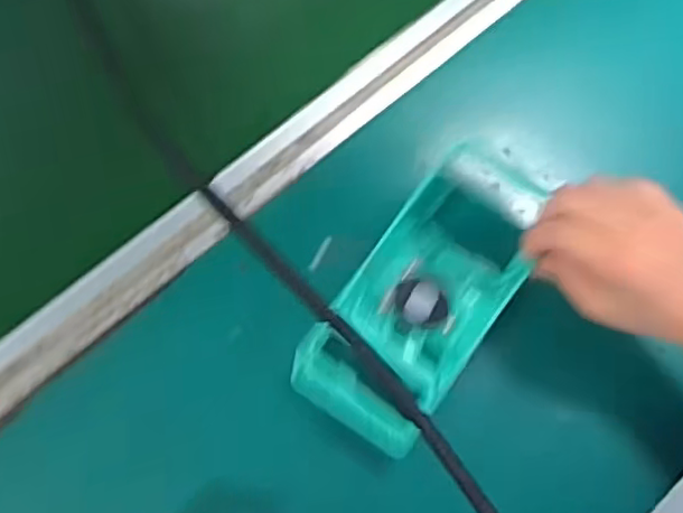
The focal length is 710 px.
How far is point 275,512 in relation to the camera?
16.46 inches

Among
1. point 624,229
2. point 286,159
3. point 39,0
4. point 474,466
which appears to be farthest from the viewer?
point 39,0

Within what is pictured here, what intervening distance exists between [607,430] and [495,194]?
0.167 metres

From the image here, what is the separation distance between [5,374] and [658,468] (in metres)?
0.408

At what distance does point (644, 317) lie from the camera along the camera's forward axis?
0.375 m

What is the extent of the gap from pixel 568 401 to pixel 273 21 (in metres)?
0.456

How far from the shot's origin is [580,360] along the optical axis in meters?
0.455

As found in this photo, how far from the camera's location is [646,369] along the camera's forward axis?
0.450 metres

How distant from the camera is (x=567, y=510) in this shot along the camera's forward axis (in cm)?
44.1

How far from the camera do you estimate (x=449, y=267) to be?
449 mm

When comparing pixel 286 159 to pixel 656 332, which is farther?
pixel 286 159

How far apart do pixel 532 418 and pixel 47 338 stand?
1.020 feet

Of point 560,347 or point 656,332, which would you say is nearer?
point 656,332

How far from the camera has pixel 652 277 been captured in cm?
36.9

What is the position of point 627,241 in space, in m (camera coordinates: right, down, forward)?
(0.147, -0.008, 0.367)

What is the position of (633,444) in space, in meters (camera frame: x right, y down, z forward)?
(0.183, 0.117, 0.446)

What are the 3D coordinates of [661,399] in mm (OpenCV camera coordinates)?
(200, 89, 447)

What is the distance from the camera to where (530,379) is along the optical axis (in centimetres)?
45.4

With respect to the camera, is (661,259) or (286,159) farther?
(286,159)

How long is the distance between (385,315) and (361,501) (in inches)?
4.62

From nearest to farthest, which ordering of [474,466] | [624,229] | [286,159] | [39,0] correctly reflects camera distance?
1. [624,229]
2. [474,466]
3. [286,159]
4. [39,0]

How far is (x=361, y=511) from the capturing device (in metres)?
0.438

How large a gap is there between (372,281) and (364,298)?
0.011 m
